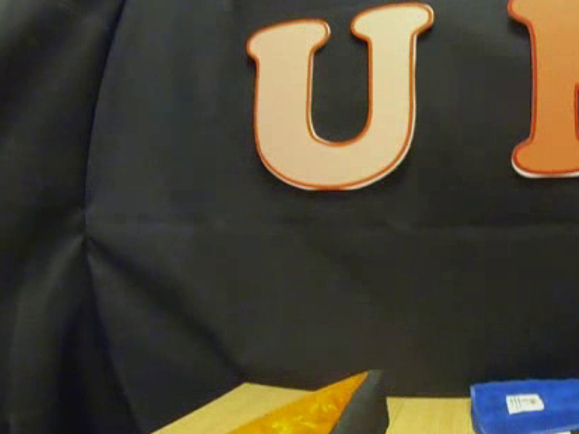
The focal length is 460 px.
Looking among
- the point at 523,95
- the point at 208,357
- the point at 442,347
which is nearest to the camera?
the point at 523,95

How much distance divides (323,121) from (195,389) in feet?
1.895

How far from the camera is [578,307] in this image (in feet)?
1.685

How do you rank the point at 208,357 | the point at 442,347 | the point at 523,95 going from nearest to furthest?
the point at 523,95
the point at 442,347
the point at 208,357

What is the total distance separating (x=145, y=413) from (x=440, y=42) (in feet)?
2.975

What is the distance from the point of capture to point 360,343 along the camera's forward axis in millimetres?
666

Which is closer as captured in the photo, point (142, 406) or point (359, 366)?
point (359, 366)

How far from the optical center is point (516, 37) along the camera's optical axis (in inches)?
20.74

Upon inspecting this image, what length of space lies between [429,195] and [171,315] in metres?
0.500

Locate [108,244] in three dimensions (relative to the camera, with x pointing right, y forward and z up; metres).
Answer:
(-0.337, 0.769, -0.058)

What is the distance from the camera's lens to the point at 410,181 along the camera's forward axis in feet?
2.017

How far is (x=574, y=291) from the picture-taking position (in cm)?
51.5

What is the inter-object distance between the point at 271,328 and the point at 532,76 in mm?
590

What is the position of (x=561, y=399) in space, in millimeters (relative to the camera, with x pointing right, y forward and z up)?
(342, 490, -302)

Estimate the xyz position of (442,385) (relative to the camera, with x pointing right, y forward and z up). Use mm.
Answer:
(212, 625, -302)

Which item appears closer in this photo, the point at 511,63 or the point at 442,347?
the point at 511,63

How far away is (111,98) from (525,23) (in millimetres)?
726

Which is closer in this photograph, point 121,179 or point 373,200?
point 373,200

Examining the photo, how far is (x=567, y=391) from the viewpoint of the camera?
503mm

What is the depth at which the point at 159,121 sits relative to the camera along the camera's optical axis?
0.763 m

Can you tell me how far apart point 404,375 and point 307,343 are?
16.1 cm

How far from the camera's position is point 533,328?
0.550 m

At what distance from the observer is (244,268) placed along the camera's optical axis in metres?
0.722
